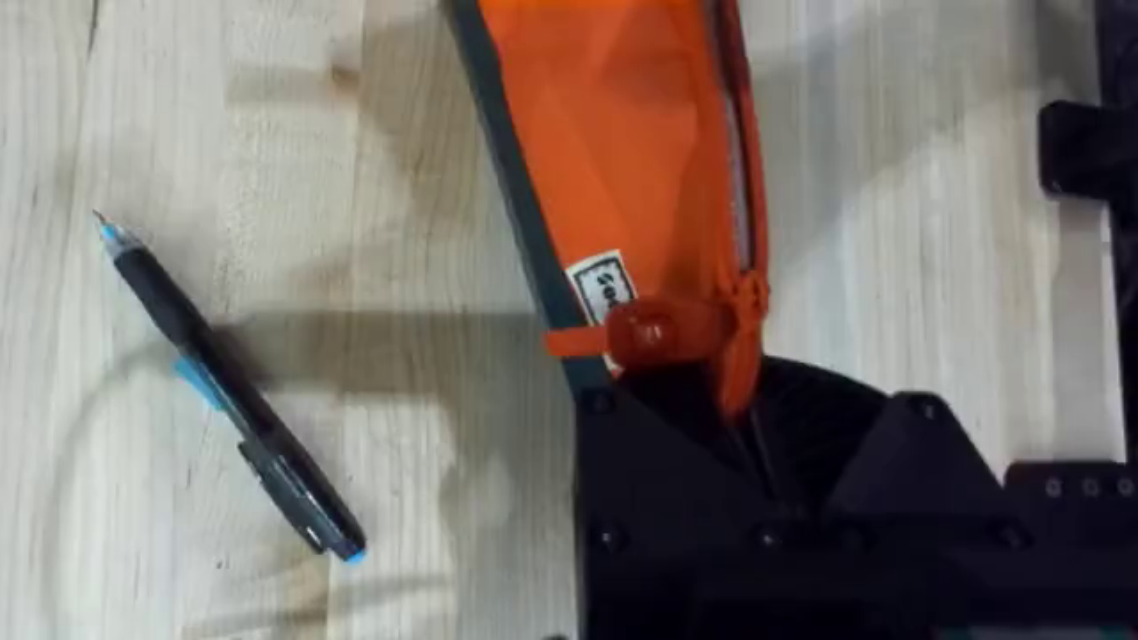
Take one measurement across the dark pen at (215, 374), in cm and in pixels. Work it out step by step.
True size ≈ 15.0 cm
Endpoints: (95, 211), (352, 561)
Apparent size = √((352 - 95)² + (561 - 211)²) = 434 px
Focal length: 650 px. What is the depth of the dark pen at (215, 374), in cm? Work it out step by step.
Distance = focal length × true size / apparent size = 650 × 15.0 / 434 = 22.5 cm
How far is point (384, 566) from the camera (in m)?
0.231
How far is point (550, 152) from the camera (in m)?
0.201
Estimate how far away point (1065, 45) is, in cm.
33.0
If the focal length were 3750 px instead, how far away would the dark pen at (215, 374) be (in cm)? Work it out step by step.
Distance = focal length × true size / apparent size = 3750 × 15.0 / 434 = 129.6 cm
